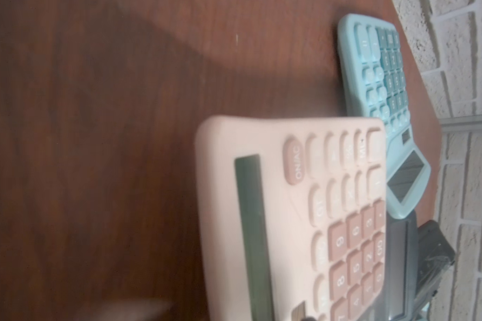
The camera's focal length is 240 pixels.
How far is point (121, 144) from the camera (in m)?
0.081
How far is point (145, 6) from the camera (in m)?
0.082
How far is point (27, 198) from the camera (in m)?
0.065
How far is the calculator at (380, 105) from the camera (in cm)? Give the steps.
True span ≈ 15.2 cm
Edges: (359, 14), (407, 215)
Span in the image = √((407 - 359)² + (215 - 14)²) = 207 px
Distance = focal length × true span / span in the image = 240 × 15.2 / 207 = 17.6 cm
